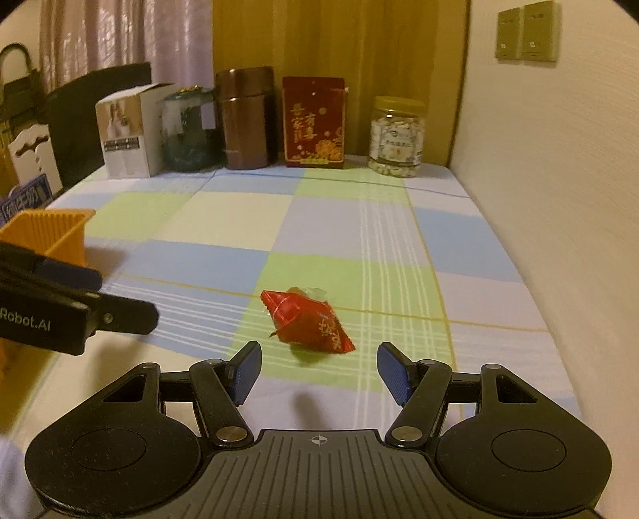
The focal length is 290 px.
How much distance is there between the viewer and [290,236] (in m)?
0.342

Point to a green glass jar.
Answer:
(190, 130)

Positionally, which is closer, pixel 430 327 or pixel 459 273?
pixel 430 327

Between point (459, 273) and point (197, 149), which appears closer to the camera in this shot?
point (459, 273)

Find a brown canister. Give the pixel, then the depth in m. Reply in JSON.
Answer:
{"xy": [248, 118], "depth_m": 0.465}

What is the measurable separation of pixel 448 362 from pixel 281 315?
0.435ft

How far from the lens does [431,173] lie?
526 mm

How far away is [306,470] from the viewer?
0.047 meters

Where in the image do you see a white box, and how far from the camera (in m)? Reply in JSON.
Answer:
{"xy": [128, 130], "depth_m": 0.447}

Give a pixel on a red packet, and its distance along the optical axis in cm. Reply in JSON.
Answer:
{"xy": [314, 122], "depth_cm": 46.5}

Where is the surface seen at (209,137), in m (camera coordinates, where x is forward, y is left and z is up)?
(0.502, 0.208, 0.264)

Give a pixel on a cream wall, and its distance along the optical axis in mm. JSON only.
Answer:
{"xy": [559, 180], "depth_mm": 221}

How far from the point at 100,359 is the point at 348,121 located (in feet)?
1.864

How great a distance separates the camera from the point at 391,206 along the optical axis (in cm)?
40.9

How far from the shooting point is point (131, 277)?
283 millimetres

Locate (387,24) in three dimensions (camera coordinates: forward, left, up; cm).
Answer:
(40.1, -12.9, 47.2)

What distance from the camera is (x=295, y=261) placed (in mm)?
307

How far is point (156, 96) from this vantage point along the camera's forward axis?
1.477ft

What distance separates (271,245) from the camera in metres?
0.329

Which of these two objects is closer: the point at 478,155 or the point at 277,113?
the point at 478,155

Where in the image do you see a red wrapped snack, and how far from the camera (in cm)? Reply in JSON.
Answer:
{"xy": [310, 323], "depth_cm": 20.0}

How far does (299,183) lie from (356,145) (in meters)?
0.192

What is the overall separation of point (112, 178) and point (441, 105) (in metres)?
0.715
